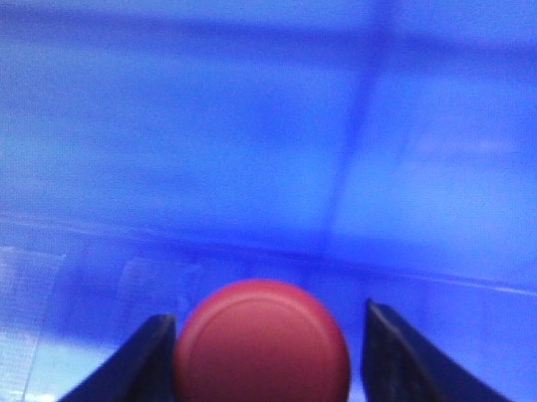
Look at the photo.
What's the depth to the point located at column 261, row 367 (inches)? Tell me briefly.

Depth: 4.0 inches.

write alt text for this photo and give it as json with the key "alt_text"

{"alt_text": "a rounded red object between two dark gripper fingers, in front of a blue surface"}

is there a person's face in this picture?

no, there's no face in view

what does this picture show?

it's a close-up of a smooth, rounded red object between two dark, blurry gripper fingers, with a blue surface filling the background.

